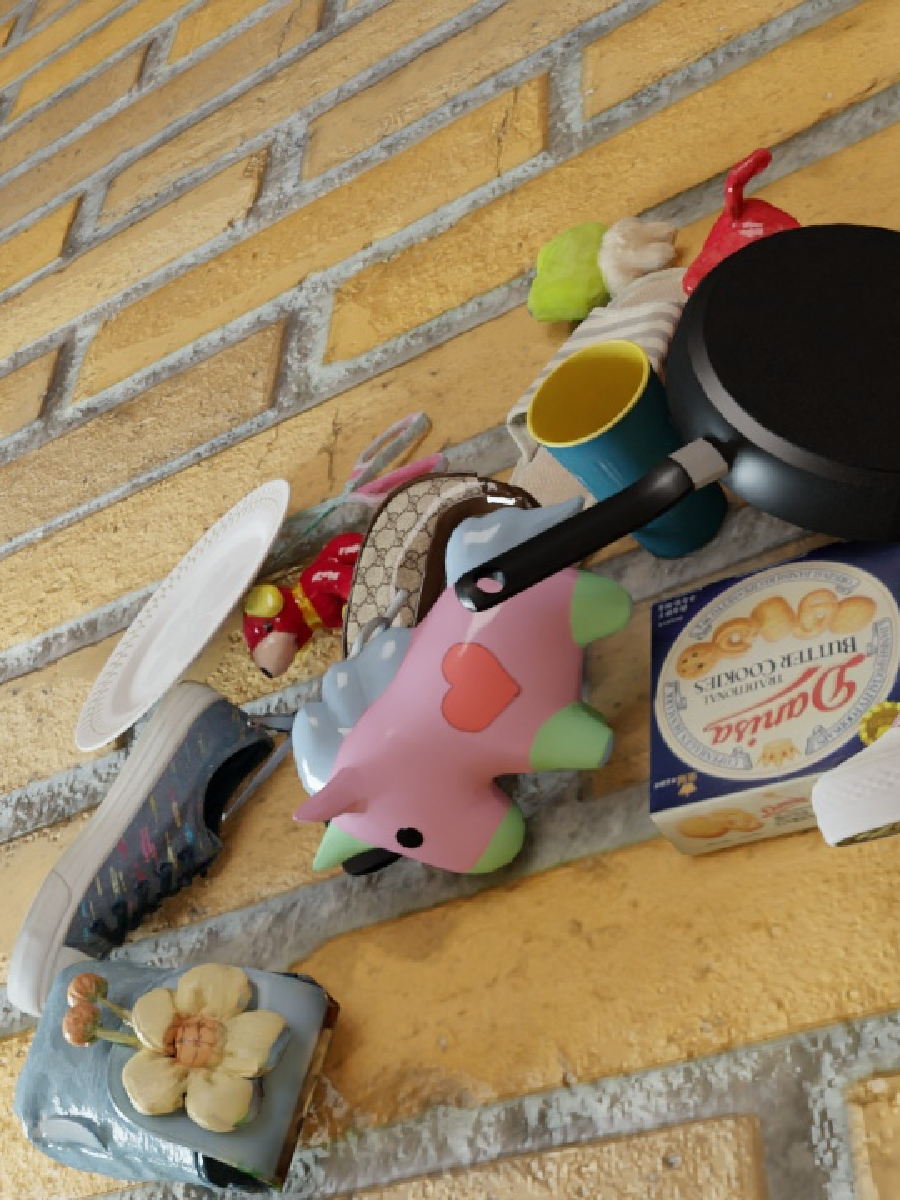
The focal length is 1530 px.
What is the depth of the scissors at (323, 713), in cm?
87.5
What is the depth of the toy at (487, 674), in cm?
82.7
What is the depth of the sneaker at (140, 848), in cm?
98.0
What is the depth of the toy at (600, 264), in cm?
109.9
